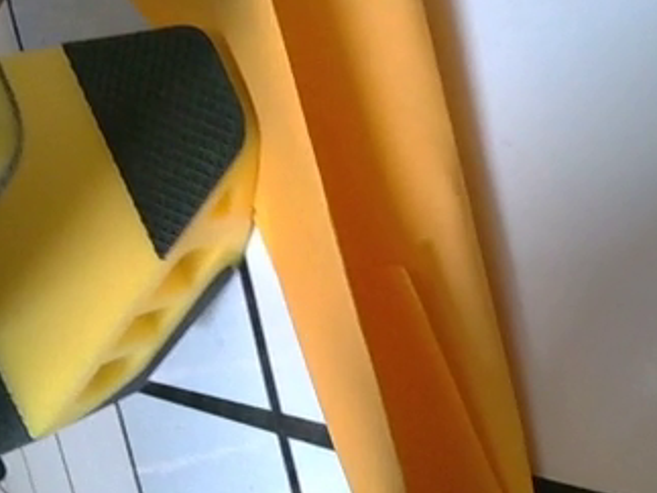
Pixel <596, 428> sits 7cm from the camera.
Of pixel <601, 375> and pixel <253, 292>, the one nearer the lens is pixel <601, 375>.
Of pixel <302, 351> and pixel <566, 282>, the camera is closer to pixel <566, 282>.
Pixel <521, 357> has a depth from the camera of 8cm.
Relative to the camera, pixel <218, 98> sits at a depth of 10cm.
The real-world distance between pixel <566, 282> and pixel <253, 292> is approximately 7cm.
